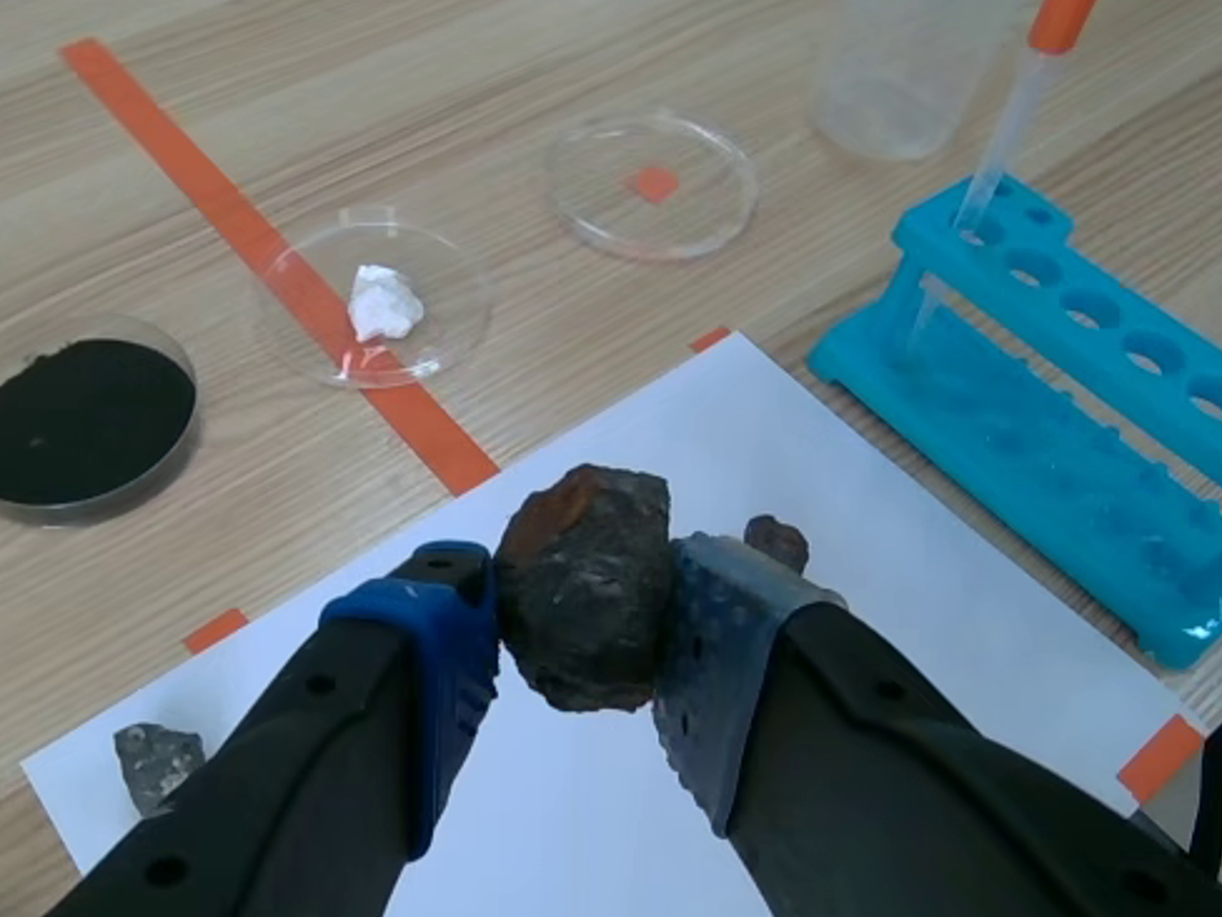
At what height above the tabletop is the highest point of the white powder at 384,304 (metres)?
0.017
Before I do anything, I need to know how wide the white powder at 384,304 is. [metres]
0.026
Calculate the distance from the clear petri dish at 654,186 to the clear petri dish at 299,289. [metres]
0.161
